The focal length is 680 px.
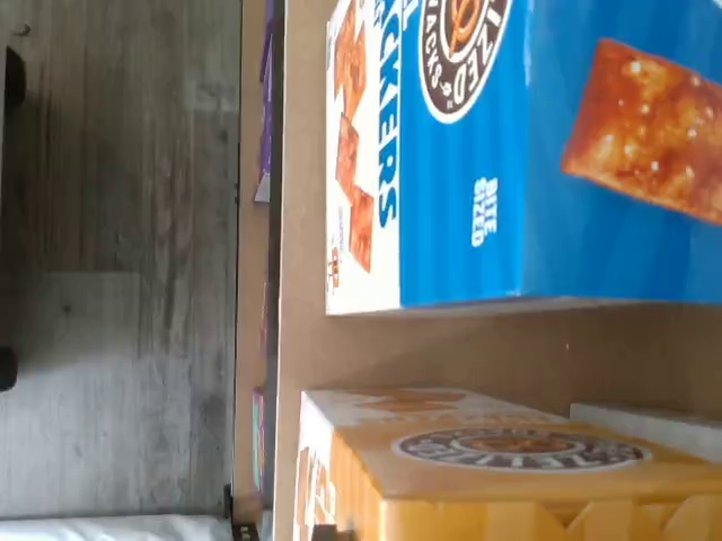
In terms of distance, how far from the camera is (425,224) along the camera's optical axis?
17.0cm

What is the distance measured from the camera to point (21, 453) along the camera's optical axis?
0.940 m

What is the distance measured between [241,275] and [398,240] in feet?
2.624

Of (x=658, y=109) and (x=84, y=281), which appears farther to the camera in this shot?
(x=84, y=281)

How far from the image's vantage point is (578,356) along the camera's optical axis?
0.347m

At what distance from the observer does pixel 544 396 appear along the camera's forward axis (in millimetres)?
342

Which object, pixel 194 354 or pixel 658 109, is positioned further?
pixel 194 354

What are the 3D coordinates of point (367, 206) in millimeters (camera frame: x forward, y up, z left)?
(232, 26, 1)

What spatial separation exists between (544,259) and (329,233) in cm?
19.8

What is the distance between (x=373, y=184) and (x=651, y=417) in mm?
158

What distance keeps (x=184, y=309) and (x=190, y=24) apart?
435 millimetres

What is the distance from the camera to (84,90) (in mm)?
1002

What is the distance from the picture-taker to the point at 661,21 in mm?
119

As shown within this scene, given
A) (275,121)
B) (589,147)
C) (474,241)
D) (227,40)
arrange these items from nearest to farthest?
(589,147), (474,241), (275,121), (227,40)

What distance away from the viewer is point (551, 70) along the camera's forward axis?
0.118 m

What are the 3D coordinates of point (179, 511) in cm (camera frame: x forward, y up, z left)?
(98.1, -32.7, 27.3)

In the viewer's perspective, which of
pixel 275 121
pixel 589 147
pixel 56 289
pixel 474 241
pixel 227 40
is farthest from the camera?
pixel 227 40

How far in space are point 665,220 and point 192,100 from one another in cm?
100.9

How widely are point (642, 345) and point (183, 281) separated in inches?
30.68

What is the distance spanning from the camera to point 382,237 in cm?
21.2

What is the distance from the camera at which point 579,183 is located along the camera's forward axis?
116mm

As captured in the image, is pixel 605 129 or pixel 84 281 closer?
pixel 605 129

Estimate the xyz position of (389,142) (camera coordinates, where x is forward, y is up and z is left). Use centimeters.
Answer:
(20.6, 4.3, -0.6)
